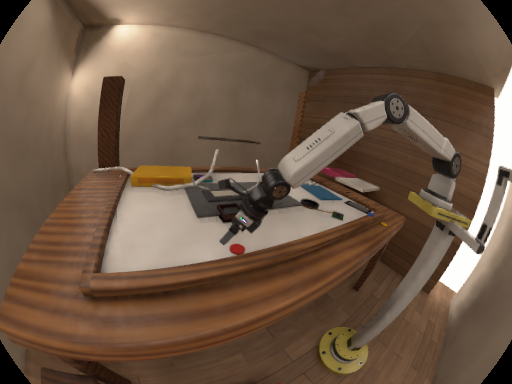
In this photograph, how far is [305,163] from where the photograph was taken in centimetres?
34.6

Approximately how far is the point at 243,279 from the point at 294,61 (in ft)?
9.193

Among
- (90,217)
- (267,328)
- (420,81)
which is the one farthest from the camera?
(420,81)

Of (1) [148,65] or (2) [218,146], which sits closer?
(1) [148,65]

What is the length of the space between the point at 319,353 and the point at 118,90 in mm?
2066

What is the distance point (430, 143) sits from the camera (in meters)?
0.291

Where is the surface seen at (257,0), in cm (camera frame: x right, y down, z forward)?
(1.2, -156.6, 84.7)

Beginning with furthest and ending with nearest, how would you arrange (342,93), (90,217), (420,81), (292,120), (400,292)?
(292,120)
(342,93)
(420,81)
(400,292)
(90,217)

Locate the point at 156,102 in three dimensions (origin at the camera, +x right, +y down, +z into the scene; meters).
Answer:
(-1.098, -0.987, 1.581)

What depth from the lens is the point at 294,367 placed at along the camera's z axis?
0.630 metres

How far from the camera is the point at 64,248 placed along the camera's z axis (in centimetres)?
27.9

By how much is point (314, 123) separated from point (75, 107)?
3.172m

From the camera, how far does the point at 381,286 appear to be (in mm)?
1261

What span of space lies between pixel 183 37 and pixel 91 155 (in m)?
1.702

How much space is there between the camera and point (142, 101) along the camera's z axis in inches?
58.74

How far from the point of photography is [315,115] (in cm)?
241.4

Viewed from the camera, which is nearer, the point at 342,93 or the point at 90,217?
the point at 90,217

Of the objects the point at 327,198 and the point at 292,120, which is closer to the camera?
the point at 327,198

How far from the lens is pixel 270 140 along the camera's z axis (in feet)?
8.330

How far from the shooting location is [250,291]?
0.362 m

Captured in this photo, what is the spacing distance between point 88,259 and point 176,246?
24.9 cm

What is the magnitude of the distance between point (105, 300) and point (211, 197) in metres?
0.573

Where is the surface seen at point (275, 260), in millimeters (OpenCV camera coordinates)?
(52, 181, 445)
